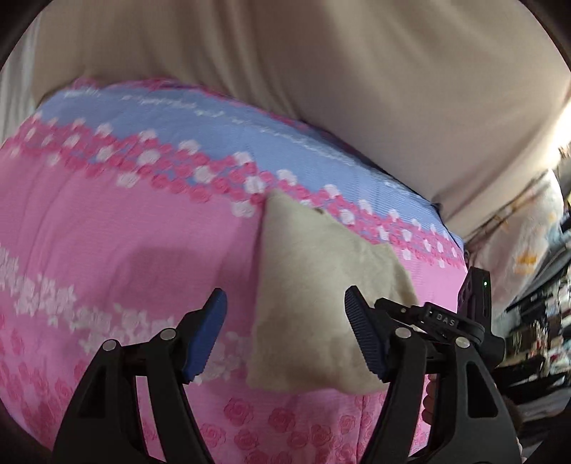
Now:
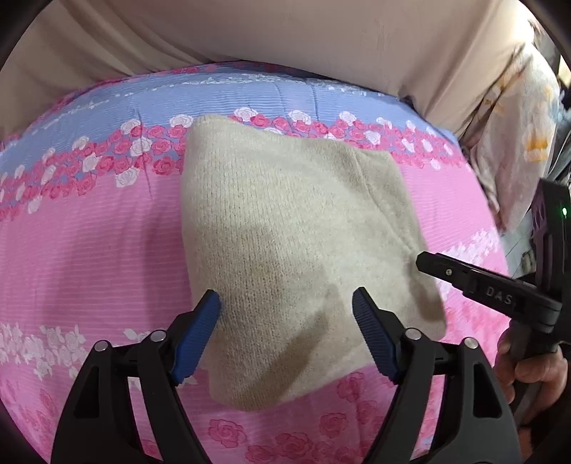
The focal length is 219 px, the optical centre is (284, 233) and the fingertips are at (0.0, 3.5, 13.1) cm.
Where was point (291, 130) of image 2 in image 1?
[359, 216]
